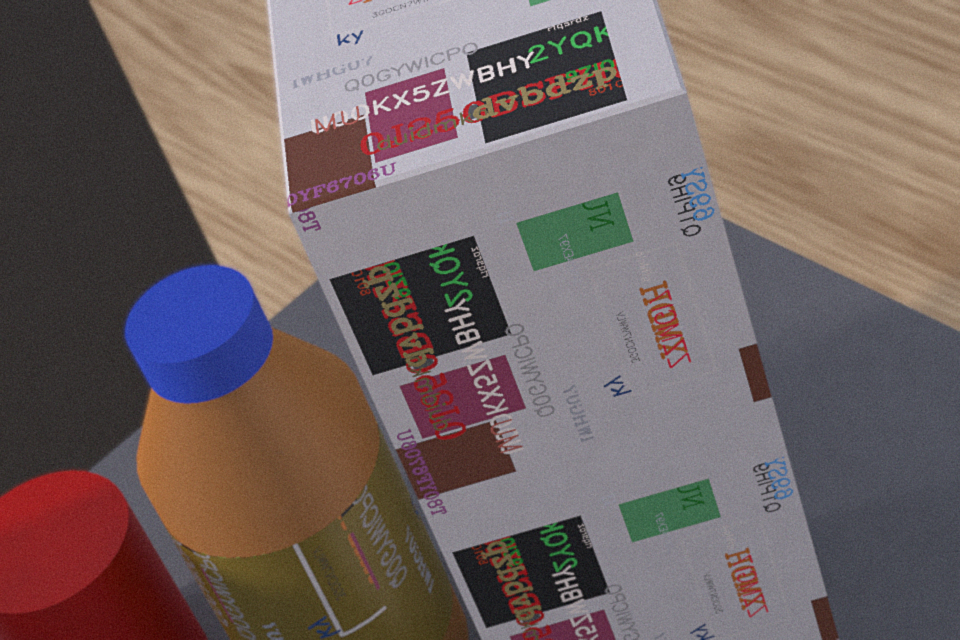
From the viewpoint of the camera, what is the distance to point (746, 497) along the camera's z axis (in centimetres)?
46.3

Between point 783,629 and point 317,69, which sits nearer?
point 317,69

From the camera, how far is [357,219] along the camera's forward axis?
0.40 m

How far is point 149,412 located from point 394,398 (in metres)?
0.10

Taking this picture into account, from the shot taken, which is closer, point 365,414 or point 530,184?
point 530,184

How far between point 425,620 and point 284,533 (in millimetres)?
58

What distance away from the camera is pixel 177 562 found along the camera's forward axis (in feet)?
2.07

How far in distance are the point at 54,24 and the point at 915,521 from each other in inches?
21.15

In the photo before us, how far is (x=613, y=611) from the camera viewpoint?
0.48 metres

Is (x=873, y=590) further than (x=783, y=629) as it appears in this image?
Yes

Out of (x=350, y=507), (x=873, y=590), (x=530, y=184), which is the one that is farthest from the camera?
(x=873, y=590)

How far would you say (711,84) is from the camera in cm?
170.2

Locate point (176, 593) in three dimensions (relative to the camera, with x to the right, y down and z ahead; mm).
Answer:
(-78, 70, 585)

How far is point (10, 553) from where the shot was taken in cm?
56.4

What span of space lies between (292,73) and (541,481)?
9.5cm

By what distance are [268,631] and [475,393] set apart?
0.426 feet

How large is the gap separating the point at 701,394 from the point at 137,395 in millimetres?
688

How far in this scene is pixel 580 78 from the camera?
402 millimetres

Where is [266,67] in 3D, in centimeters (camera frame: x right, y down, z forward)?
(-17.5, -20.7, 187.6)

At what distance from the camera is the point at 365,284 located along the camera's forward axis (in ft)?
1.35

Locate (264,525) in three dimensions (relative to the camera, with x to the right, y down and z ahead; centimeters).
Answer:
(-4.8, 4.6, 51.1)

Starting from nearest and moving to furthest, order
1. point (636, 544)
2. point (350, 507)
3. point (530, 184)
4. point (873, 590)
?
1. point (530, 184)
2. point (636, 544)
3. point (350, 507)
4. point (873, 590)

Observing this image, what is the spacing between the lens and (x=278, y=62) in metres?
0.43
